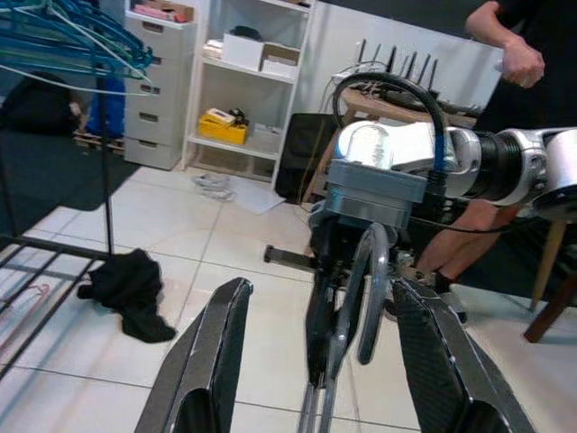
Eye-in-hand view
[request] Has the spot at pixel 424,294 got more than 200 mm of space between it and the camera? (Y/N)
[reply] N
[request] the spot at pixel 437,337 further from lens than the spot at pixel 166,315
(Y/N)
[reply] N
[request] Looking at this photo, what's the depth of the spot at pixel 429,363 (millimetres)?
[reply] The distance between the camera and the spot at pixel 429,363 comes out to 81 mm.
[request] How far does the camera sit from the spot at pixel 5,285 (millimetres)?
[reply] The distance between the lens and the spot at pixel 5,285 is 1069 mm.
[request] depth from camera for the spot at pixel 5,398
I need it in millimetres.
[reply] From the look of it, the spot at pixel 5,398 is 867 mm from the camera.
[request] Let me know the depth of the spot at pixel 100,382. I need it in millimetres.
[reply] Looking through the camera, the spot at pixel 100,382 is about 931 mm away.
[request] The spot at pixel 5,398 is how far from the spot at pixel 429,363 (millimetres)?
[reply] Between the spot at pixel 429,363 and the spot at pixel 5,398, the distance is 1131 mm.
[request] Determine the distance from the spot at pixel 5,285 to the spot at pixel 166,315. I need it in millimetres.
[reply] The distance from the spot at pixel 5,285 to the spot at pixel 166,315 is 469 mm.
